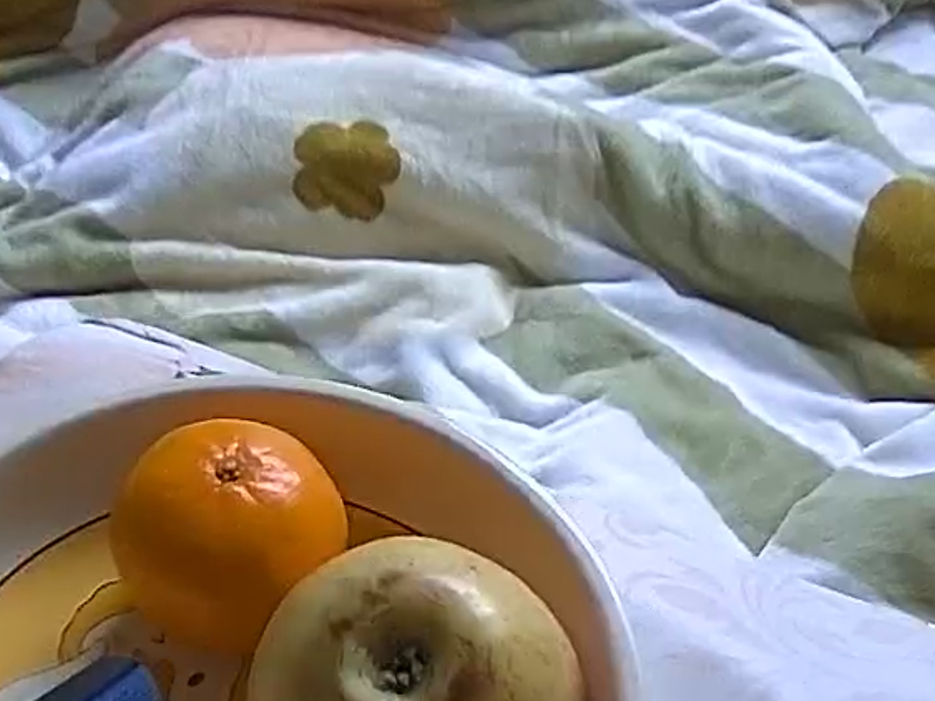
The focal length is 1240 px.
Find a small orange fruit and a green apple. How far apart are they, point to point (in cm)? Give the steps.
Small orange fruit: at (230, 514), depth ≈ 27.2 cm
Green apple: at (414, 678), depth ≈ 23.6 cm
Gap across the image ≈ 5.3 cm
Depth gap = 27.2 − 23.6 = 3.6 cm
Distance = √(gap across the image² + depth gap²) = √(5.3² + 3.6²) = 6.4 cm
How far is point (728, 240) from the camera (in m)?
0.675
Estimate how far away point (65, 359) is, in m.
0.376
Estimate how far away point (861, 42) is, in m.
0.893
